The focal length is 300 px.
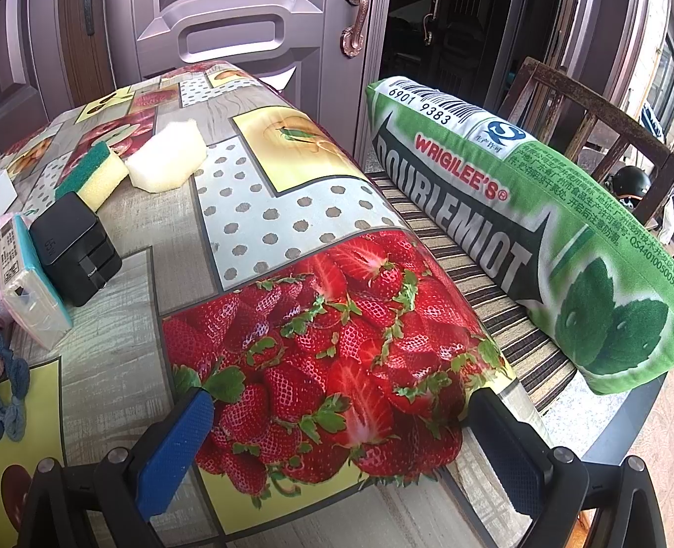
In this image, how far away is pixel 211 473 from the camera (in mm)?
87

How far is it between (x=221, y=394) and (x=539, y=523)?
11.6 centimetres

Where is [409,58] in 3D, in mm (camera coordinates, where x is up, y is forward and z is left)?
(1598, 1790, -520)

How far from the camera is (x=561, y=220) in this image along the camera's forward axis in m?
0.277

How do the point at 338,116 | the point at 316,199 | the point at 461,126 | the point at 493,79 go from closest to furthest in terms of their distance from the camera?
the point at 316,199 < the point at 461,126 < the point at 338,116 < the point at 493,79

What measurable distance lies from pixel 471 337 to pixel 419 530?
0.087m

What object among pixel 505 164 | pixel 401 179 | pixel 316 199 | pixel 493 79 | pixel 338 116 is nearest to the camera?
pixel 316 199

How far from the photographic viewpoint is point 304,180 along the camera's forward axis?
0.638 feet

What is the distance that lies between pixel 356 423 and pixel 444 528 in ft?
0.177

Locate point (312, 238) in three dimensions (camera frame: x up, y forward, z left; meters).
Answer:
(0.019, 0.162, 0.013)

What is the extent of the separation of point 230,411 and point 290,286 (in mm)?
64

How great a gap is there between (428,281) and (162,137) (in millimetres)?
225

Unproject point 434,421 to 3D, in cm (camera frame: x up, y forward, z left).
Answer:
(-5.6, 10.2, -3.8)

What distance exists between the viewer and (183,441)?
78 mm

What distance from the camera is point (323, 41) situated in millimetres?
724

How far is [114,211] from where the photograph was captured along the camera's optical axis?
0.598ft

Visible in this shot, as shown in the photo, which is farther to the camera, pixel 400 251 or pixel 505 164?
pixel 505 164

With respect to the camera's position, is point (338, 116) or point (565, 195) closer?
point (565, 195)

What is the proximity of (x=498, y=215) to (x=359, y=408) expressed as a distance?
1.137 feet

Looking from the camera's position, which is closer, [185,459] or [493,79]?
[185,459]

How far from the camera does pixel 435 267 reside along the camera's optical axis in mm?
159

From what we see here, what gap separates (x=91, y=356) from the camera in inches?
4.41

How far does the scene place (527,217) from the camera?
0.317 meters
